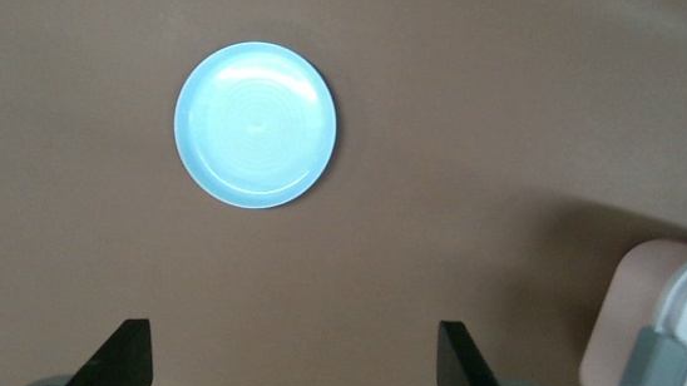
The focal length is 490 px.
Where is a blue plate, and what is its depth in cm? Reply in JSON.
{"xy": [255, 124], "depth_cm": 55.1}
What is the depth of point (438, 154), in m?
0.53
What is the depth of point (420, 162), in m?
0.54
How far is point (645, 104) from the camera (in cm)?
50.1
